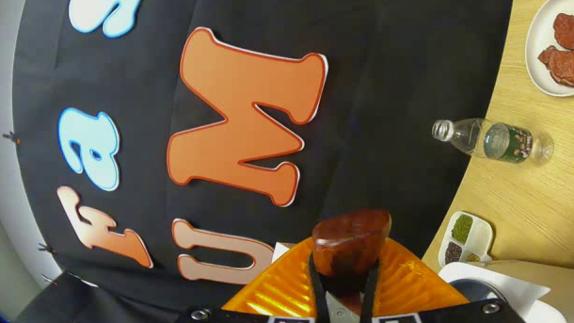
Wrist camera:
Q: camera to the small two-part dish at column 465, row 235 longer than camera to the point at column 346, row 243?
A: yes
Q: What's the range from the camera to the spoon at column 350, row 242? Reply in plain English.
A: The camera sees the spoon at column 350, row 242 at a depth of 9.7 cm.
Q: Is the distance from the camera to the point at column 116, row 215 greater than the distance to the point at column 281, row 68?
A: yes
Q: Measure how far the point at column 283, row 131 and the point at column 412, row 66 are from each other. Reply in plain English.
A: From the point at column 283, row 131 to the point at column 412, row 66 it is 31.6 cm.
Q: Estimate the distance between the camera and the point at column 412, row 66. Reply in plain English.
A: The depth at the point at column 412, row 66 is 56.1 cm.
